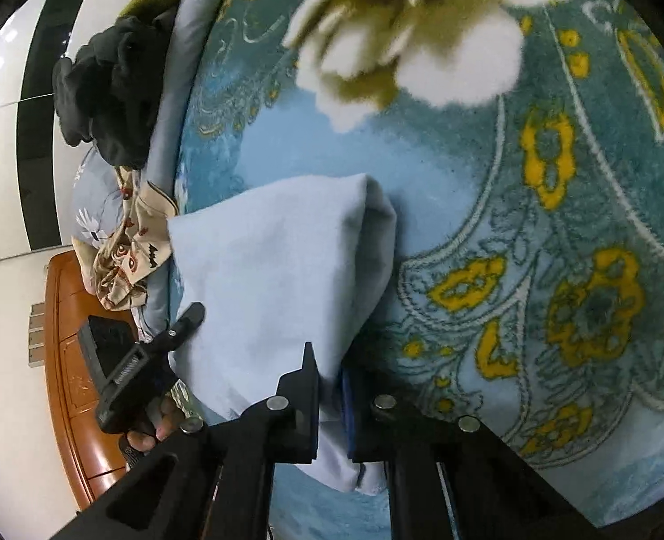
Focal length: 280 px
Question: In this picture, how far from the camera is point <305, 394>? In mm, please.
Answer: 89 millimeters.

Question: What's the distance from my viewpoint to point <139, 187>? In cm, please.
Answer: 48.9 centimeters.

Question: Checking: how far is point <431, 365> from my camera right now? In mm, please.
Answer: 100 millimeters.

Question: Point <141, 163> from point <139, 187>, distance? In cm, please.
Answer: 14.7 centimeters.

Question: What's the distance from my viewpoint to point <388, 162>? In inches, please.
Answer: 4.0 inches.

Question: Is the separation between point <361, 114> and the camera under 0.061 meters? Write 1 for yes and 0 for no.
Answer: 0

